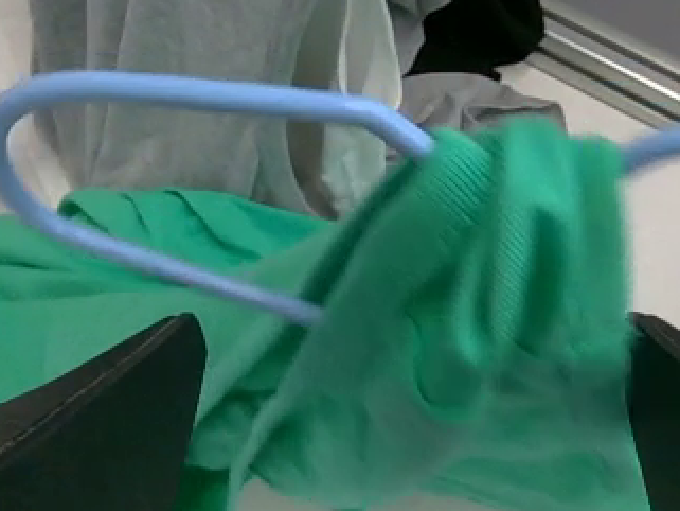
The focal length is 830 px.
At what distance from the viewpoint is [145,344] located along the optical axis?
12.8 centimetres

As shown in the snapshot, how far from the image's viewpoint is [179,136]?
464 millimetres

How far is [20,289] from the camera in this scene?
502 mm

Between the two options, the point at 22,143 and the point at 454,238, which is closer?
the point at 454,238

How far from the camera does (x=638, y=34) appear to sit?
0.621m

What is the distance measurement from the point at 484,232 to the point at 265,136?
0.319 meters

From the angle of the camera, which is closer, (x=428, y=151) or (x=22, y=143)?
(x=428, y=151)

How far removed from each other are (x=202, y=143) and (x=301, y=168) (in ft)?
0.179

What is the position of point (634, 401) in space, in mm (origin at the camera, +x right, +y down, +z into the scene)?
(50, 25, 137)

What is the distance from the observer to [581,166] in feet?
0.379

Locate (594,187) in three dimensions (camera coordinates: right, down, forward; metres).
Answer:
(0.036, -0.010, 0.115)

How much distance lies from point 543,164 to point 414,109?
47.7 cm

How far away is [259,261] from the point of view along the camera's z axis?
0.414 metres

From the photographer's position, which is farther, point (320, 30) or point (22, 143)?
point (22, 143)

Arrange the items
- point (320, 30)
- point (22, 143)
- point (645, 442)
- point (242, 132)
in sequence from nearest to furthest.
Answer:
1. point (645, 442)
2. point (320, 30)
3. point (242, 132)
4. point (22, 143)

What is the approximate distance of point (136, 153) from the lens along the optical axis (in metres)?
0.489

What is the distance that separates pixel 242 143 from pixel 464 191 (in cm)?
32.9

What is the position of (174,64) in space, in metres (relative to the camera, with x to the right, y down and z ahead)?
(-0.083, -0.097, 0.429)

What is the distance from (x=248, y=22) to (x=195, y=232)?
12.6 cm

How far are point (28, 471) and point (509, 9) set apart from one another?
0.555 meters

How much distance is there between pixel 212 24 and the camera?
394 millimetres

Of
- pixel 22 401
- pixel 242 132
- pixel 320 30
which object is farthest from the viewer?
pixel 242 132

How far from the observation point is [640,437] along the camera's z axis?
0.134m
